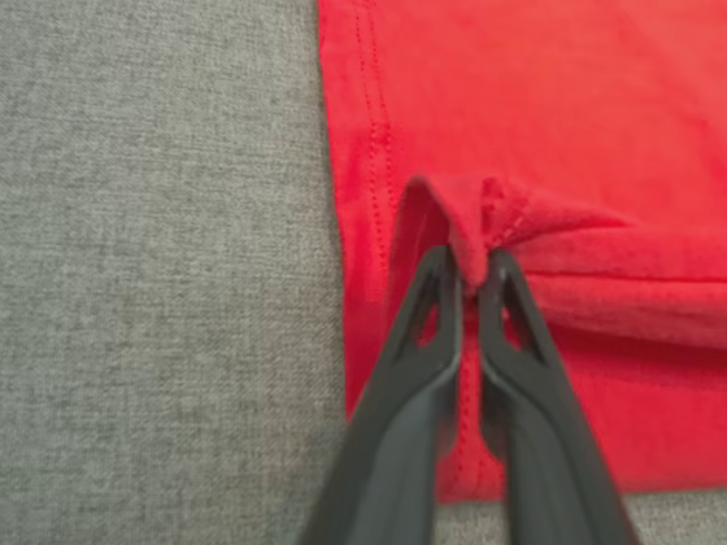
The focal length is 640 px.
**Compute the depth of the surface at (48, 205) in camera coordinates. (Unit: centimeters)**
13.5 cm

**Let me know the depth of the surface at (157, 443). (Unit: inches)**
4.8 in

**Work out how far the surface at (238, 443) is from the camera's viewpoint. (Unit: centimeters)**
12.4 cm

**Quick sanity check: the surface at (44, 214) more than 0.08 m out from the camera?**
yes

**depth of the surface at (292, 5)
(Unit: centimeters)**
17.4 cm

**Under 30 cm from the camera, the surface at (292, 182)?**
yes

